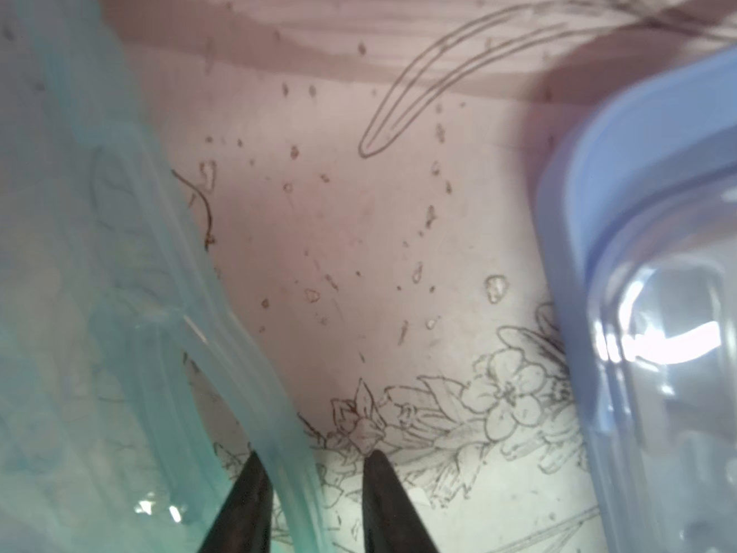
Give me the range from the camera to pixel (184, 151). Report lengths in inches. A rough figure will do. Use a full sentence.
By my estimate, pixel (184, 151) is 3 in from the camera.

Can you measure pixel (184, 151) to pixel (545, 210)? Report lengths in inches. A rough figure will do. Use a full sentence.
Measured point to point, pixel (184, 151) and pixel (545, 210) are 3 in apart.

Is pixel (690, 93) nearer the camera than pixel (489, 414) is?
yep

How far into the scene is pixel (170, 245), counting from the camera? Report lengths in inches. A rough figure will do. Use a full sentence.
Seen from the camera, pixel (170, 245) lies at a depth of 3 in.

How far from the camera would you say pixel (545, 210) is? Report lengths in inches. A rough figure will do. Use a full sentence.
From the viewpoint of this photo, pixel (545, 210) is 3 in away.

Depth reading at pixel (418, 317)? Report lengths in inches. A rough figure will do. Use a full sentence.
From the viewpoint of this photo, pixel (418, 317) is 4 in away.

